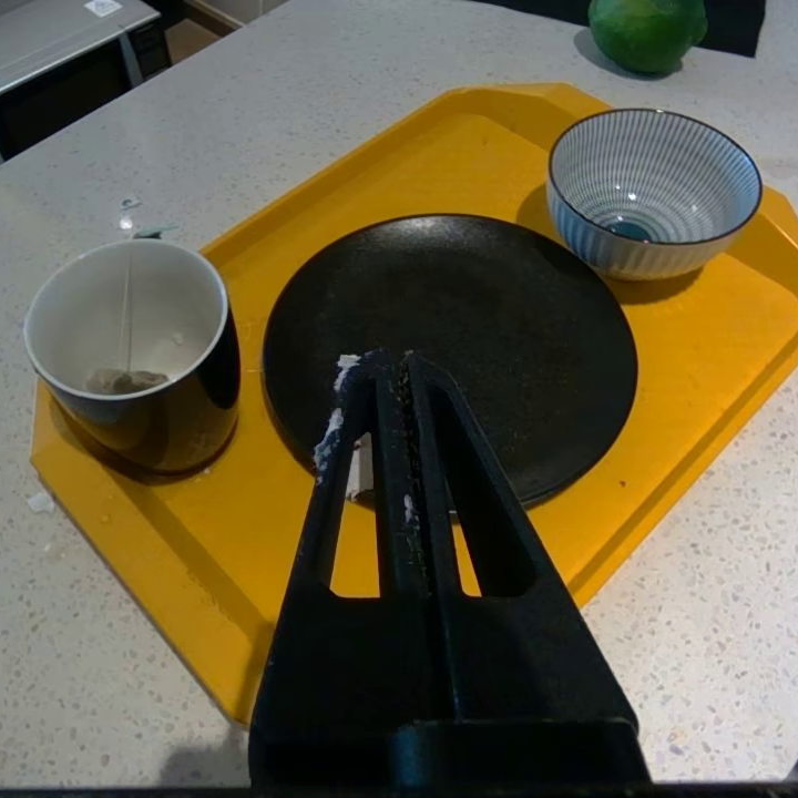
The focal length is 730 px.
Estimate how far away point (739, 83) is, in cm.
54.6
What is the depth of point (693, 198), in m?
0.441
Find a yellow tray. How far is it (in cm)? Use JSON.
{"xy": [738, 320], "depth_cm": 42.2}
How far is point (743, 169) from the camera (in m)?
0.409
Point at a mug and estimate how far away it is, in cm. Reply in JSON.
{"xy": [133, 353], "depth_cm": 37.2}
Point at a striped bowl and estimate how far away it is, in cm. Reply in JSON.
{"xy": [651, 191], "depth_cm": 45.4}
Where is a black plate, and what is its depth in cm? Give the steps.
Pixel: (450, 299)
Edge pixels: (269, 315), (636, 385)
Size in the image = √((636 − 269)² + (385 − 315)²) = 374 px
True size ≈ 20.4 cm
Depth = focal length × true size / size in the image = 730 × 20.4 / 374 = 39.8 cm
